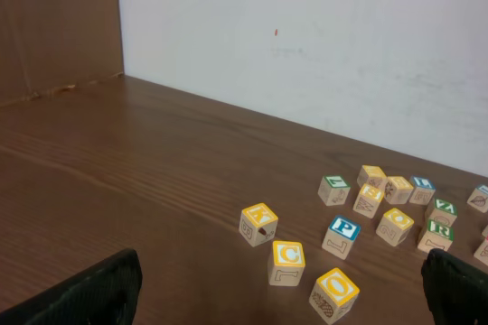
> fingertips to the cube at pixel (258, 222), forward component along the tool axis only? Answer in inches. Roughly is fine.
7 in
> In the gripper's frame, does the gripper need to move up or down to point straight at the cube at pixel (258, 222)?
down
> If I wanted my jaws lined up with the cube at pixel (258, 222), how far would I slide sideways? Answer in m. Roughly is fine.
left: 0.02 m
